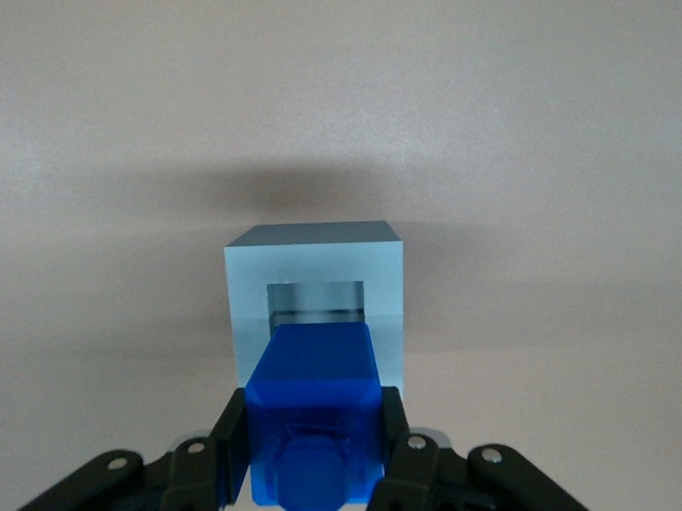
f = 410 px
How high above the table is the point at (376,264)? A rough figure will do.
0.08 m

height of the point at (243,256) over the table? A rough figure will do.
0.08 m

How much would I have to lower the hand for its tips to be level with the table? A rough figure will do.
0.14 m

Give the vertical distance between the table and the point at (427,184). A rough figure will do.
0.00 m

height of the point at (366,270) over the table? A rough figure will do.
0.08 m

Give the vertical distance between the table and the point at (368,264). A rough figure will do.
0.08 m

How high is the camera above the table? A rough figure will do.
0.28 m

